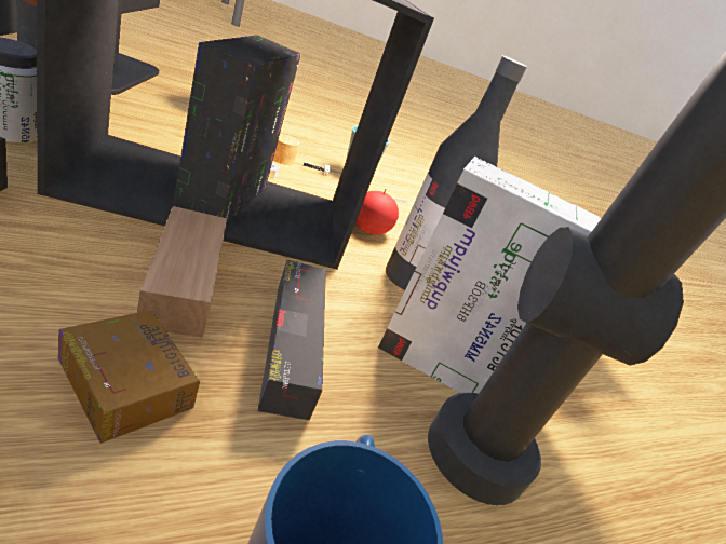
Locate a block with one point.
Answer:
(184, 272)

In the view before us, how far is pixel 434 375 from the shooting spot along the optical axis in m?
0.51

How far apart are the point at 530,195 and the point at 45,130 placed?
1.599 ft

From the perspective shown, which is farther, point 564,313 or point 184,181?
point 184,181

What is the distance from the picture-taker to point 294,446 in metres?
0.39

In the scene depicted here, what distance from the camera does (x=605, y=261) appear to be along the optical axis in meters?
0.30

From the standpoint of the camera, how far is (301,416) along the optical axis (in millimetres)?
410

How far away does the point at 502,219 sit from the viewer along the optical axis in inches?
16.46

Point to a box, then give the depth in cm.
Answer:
(126,372), 35.5 cm

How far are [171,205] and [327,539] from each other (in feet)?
1.45

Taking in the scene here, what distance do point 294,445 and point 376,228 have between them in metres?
0.39

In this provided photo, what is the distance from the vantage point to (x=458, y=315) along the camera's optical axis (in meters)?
0.47

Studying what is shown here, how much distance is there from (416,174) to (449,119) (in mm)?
722

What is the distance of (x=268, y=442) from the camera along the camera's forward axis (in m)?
0.39

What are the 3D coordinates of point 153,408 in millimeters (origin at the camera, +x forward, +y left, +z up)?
(355, 150, -99)

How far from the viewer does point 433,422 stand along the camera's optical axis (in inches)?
17.27

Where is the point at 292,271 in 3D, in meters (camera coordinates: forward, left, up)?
(0.518, 0.075, 0.000)

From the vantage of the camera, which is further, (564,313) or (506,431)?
(506,431)

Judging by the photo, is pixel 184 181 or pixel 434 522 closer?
pixel 434 522

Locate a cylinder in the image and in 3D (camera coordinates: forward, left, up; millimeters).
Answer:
[286,150], at (829, 129, 207)
